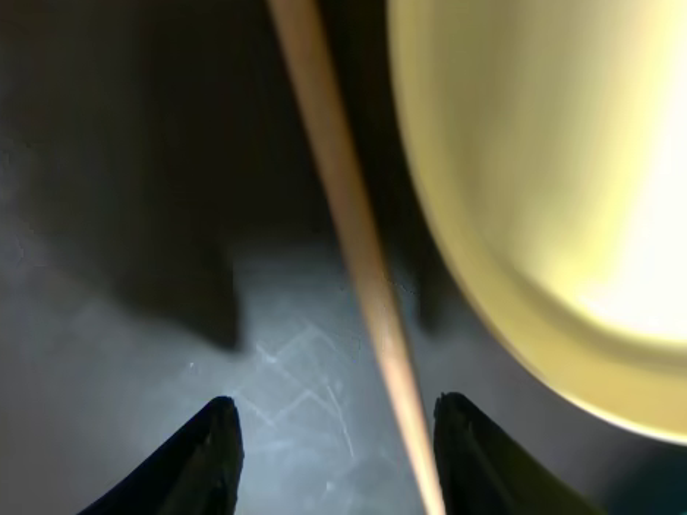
### After going 0.01 m forward, am I still short of the yellow plate at x=591, y=180? (yes/no)
Yes

### Which direction and how far sideways to align the fingertips with the yellow plate at x=591, y=180? Roughly is fine. Reply in plain English.
Should be 0.05 m right.

